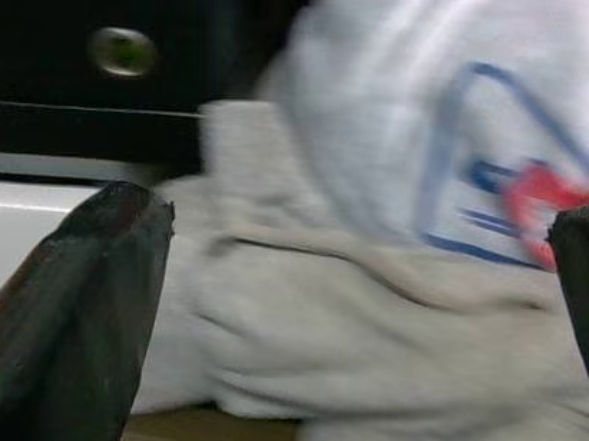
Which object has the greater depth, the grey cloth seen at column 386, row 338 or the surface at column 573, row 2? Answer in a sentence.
Of the grey cloth seen at column 386, row 338 and the surface at column 573, row 2, the one farther from the camera is the surface at column 573, row 2.
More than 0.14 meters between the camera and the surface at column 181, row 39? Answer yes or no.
Yes.
